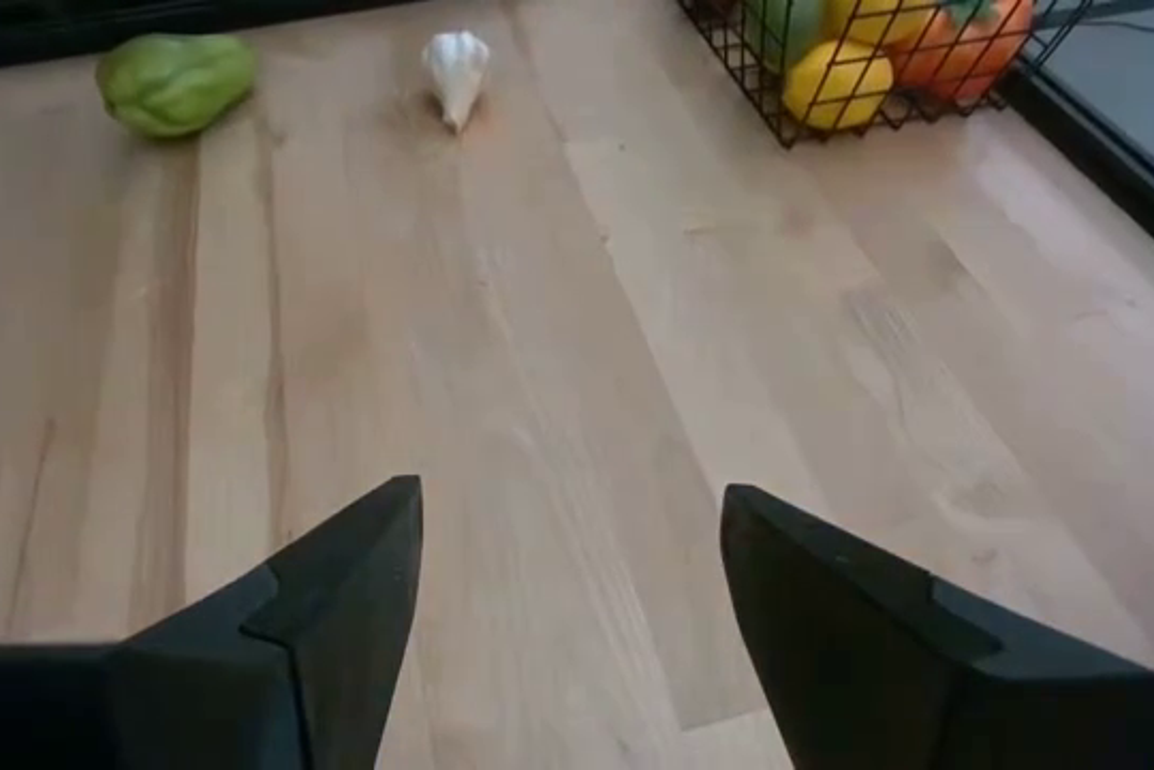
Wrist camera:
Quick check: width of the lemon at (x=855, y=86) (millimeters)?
59 mm

